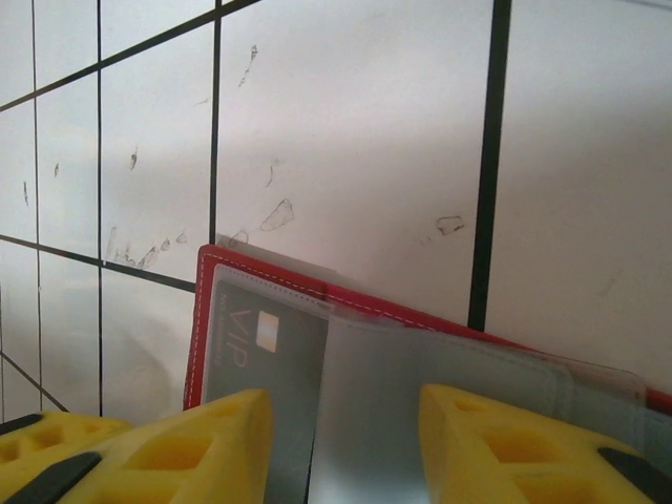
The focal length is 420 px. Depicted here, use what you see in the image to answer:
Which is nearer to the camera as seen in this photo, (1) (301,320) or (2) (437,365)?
(2) (437,365)

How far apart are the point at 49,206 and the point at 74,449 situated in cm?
17.8

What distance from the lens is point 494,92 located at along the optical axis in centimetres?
8.8

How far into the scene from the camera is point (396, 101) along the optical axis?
0.102m

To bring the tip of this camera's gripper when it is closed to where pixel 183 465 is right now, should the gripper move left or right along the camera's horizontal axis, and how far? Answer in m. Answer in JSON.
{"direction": "left", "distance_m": 0.029}

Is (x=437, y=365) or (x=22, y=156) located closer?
(x=437, y=365)

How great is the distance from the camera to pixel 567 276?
0.264ft

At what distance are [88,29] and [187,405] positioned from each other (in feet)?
0.643

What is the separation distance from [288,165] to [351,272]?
0.040 meters

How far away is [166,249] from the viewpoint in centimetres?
17.4

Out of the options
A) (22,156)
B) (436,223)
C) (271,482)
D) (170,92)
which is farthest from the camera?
(22,156)

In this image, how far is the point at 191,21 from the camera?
0.509 feet

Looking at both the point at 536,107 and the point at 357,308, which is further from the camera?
the point at 357,308

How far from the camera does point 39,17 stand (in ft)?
0.842

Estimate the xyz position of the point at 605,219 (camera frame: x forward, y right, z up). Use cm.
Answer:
(7.6, 5.0, 0.7)

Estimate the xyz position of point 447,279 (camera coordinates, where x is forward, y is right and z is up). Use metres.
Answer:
(0.096, 0.026, -0.005)

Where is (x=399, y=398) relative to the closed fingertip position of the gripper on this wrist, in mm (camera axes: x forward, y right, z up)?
(2, 13, 2)

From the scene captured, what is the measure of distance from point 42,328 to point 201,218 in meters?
0.205

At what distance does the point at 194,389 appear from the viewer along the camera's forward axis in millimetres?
152

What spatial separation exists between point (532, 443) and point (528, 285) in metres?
0.031

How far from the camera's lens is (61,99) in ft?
0.789

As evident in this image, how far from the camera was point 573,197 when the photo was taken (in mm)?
79

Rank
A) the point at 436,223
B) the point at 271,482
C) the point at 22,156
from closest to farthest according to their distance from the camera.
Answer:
the point at 436,223 < the point at 271,482 < the point at 22,156

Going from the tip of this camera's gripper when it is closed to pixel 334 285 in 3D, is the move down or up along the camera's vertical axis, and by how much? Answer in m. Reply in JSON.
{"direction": "up", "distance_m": 0.026}

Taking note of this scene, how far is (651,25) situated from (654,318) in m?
0.051

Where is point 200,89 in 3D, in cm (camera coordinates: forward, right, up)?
(15.4, -5.1, 6.2)

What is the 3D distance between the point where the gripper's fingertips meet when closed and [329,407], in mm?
12
